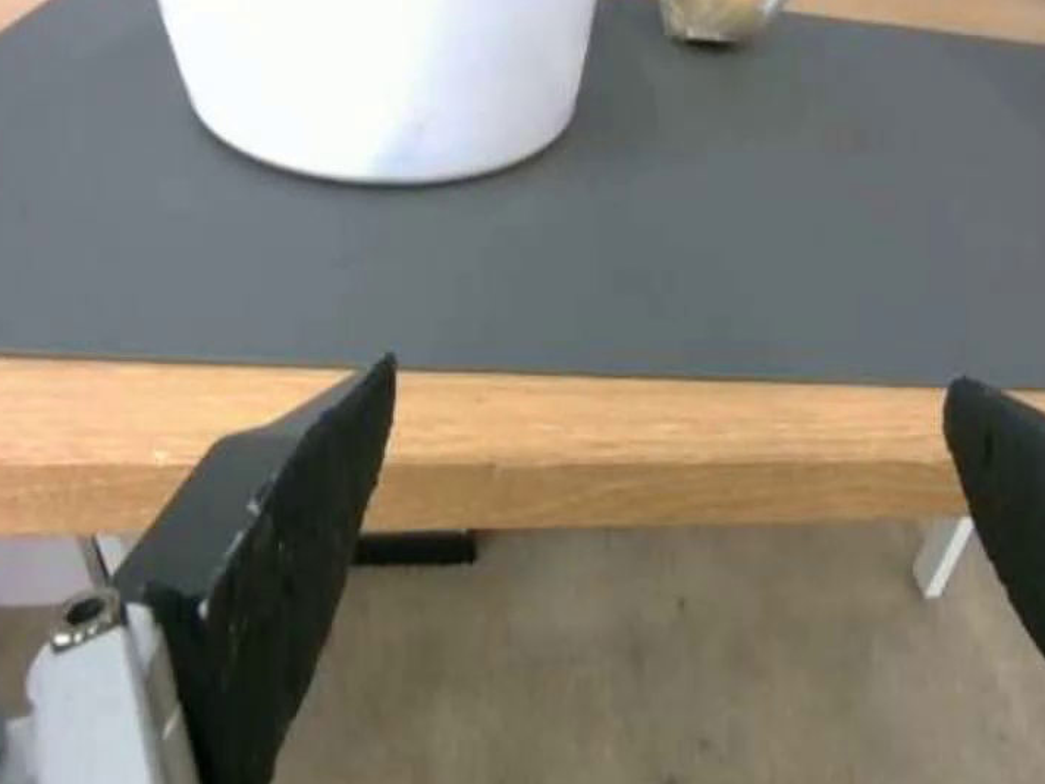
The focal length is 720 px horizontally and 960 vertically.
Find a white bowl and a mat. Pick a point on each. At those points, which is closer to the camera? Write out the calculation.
White bowl: pixel (379, 18), depth: about 25.9 cm
Mat: pixel (731, 212), depth: about 33.6 cm
Depths: 25.9 < 33.6
Closer: white bowl
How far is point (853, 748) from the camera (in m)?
1.089
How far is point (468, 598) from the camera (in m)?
1.177
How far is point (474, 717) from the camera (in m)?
1.051
